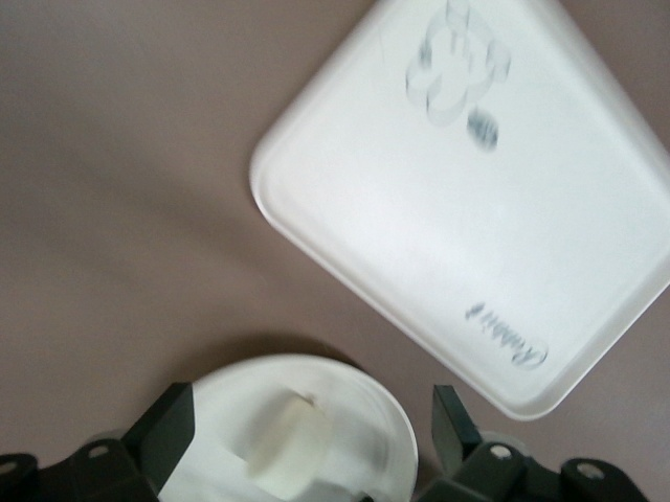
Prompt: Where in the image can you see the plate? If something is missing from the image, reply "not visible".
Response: 366,408

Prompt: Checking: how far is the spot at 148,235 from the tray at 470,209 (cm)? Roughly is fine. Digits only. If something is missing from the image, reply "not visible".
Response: 21

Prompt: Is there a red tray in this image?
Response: nope

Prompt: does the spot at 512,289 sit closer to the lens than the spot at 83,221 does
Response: nope

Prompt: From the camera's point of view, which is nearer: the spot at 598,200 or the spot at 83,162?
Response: spot at 83,162

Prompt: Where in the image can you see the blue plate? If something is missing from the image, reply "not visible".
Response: not visible

